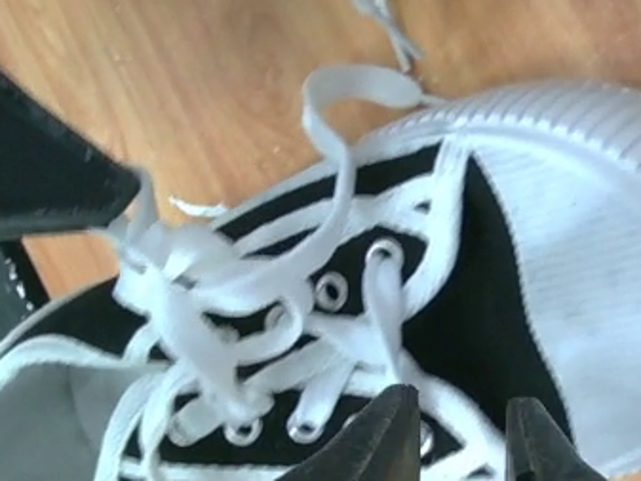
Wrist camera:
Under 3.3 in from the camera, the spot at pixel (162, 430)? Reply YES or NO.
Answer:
NO
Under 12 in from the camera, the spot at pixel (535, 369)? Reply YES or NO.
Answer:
YES
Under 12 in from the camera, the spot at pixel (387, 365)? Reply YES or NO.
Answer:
YES
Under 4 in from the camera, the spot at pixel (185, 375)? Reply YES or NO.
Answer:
NO
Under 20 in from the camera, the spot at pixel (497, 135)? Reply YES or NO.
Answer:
YES
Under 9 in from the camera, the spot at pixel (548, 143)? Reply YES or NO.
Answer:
YES
